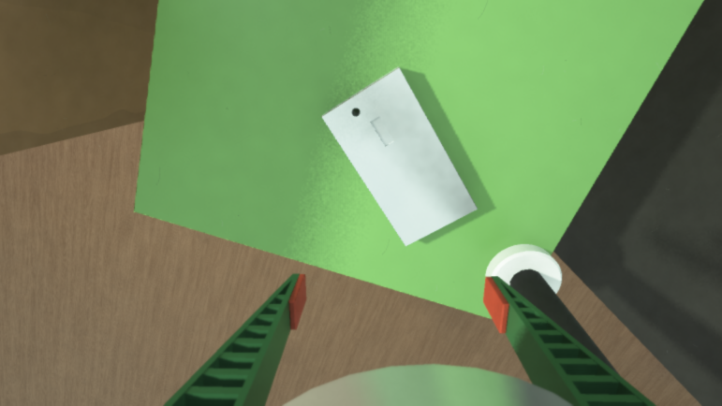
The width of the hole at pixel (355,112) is 0.4 inches.
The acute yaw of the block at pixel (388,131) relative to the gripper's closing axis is 58°.
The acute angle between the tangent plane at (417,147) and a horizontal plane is 0°.
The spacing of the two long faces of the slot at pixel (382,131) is 0.4 inches.
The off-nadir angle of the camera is 23°.
